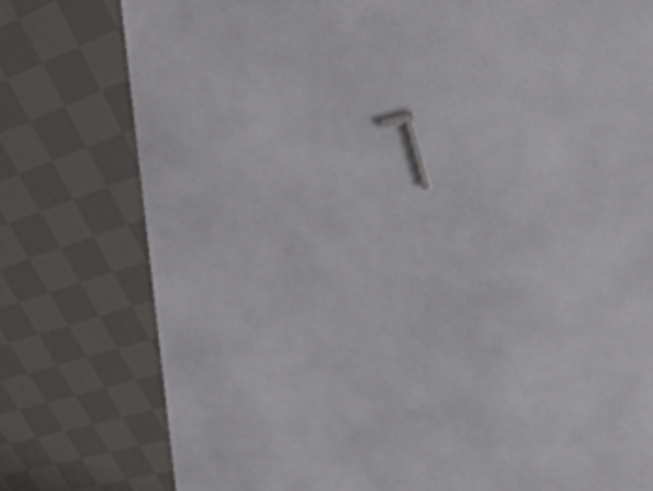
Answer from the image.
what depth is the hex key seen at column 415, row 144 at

About 30.1 centimeters.

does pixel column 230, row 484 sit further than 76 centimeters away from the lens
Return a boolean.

False

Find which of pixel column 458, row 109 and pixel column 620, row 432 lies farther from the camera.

Pixel column 620, row 432.

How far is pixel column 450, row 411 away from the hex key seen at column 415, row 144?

About 14.0 centimeters.

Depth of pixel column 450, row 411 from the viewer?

About 35.8 centimeters.

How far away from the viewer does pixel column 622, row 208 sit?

About 30.0 centimeters.

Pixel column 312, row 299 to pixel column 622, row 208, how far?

About 14.5 centimeters.

